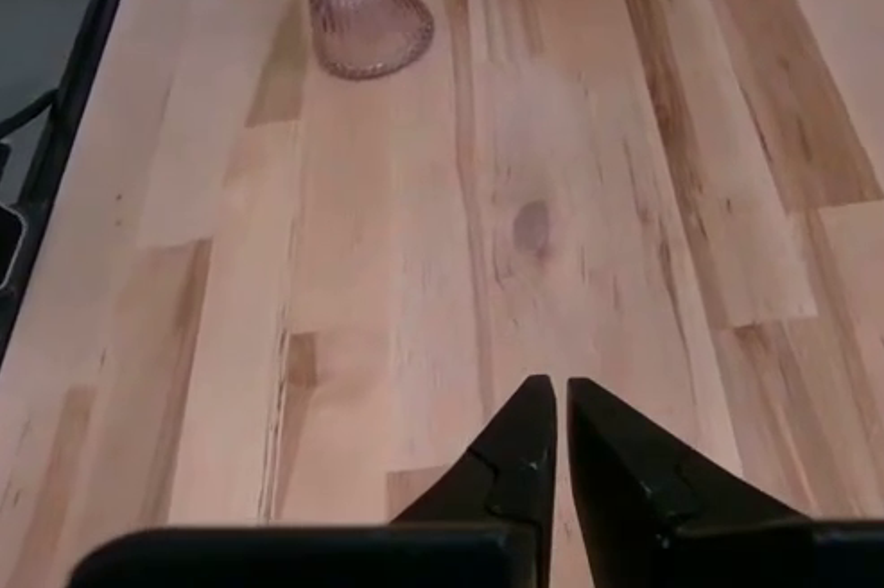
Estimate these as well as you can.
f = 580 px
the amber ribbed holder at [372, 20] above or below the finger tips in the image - above
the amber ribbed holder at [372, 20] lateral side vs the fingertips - left
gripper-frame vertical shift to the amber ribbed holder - 9 cm up
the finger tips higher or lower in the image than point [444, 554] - higher
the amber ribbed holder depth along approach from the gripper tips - 24 cm
